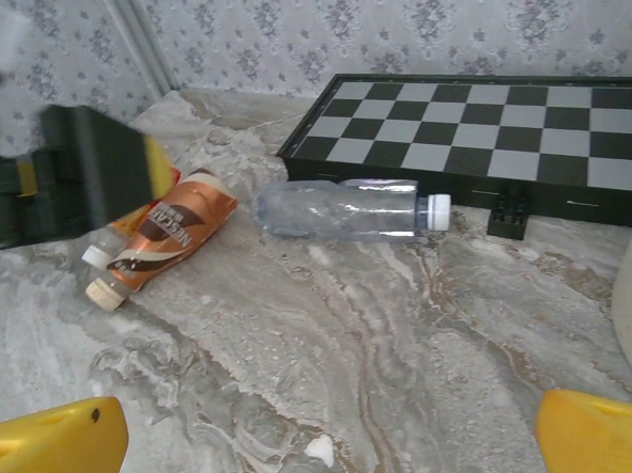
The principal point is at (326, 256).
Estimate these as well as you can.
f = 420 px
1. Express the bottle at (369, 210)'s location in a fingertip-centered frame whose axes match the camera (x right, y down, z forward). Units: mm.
(36, -75, 270)
